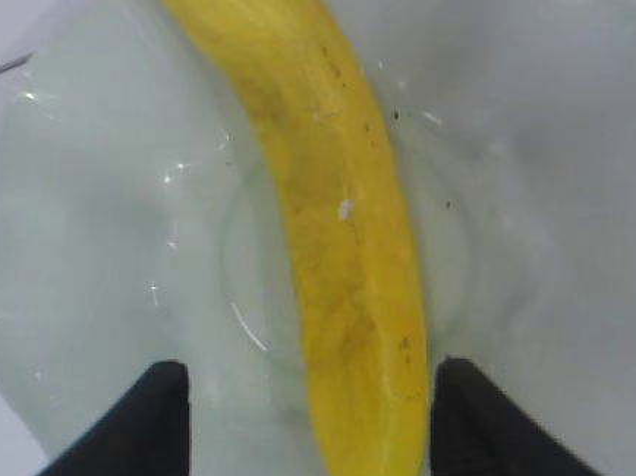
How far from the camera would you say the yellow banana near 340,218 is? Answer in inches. approx. 8.5 inches
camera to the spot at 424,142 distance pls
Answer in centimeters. approx. 25.8 centimeters
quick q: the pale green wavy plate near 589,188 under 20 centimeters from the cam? no
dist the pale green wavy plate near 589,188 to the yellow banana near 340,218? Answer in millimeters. approx. 93 millimeters
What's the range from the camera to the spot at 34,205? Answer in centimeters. approx. 25.1 centimeters
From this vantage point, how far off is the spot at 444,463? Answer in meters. approx. 0.111 meters
